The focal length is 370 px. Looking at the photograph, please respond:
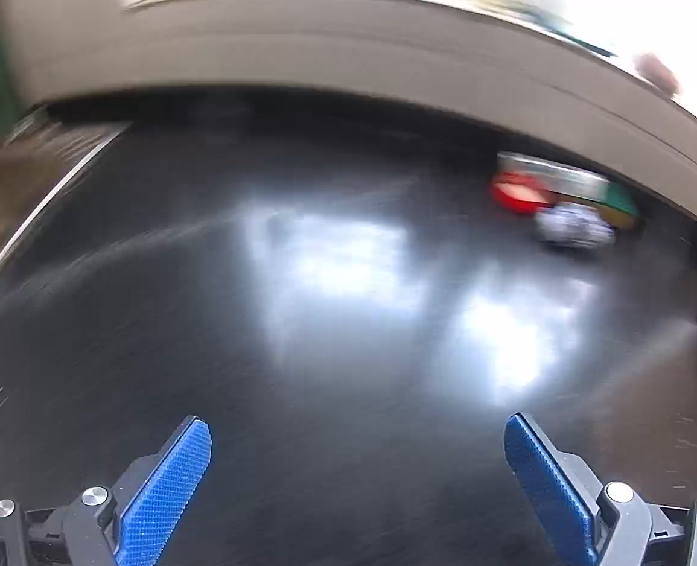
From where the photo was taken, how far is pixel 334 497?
17.9cm

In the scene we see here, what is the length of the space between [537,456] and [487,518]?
0.13m

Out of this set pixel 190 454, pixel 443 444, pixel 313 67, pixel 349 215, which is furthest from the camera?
pixel 313 67

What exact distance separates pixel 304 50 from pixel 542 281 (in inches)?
13.97

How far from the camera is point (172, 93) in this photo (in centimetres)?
42.5

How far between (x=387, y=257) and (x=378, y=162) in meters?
0.14

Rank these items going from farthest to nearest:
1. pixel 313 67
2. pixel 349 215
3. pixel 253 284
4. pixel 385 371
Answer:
pixel 313 67 > pixel 349 215 > pixel 253 284 > pixel 385 371

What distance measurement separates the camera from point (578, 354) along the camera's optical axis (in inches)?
9.70

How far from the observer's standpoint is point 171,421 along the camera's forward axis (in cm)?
19.8

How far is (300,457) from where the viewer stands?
0.19m

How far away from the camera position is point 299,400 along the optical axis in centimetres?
21.4

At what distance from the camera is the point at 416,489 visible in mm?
184

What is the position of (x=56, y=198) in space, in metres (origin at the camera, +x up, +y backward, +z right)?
(0.105, -0.322, -0.336)

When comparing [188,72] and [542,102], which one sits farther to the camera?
[188,72]

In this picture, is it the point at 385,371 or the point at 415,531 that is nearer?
the point at 415,531

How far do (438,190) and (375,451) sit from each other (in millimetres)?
254

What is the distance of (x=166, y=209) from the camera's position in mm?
315

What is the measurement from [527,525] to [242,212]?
1.059ft

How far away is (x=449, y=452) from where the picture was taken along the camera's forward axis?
0.20 meters

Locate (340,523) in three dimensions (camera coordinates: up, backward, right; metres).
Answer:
(-0.129, -0.170, -0.005)

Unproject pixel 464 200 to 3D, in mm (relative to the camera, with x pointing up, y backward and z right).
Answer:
(82, -346, 113)

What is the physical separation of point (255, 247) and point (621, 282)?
13.77 inches

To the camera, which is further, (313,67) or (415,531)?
(313,67)
